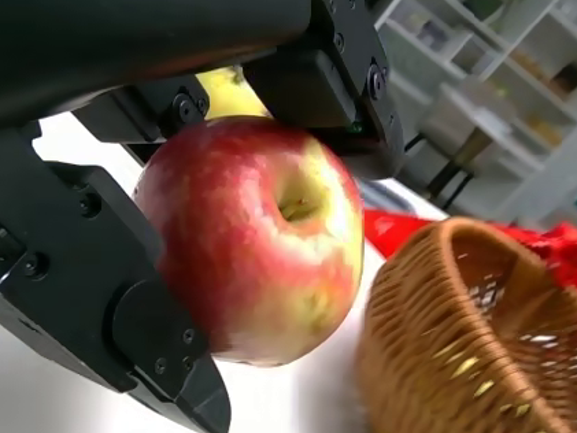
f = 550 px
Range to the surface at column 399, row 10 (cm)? 323.6 cm
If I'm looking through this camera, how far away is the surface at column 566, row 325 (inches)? 12.5 in
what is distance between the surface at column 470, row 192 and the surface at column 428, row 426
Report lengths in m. 3.537 m
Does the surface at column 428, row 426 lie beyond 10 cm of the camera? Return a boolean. True
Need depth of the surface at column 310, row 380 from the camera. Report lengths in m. 0.279 m
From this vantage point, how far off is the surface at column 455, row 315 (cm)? 19.6 cm
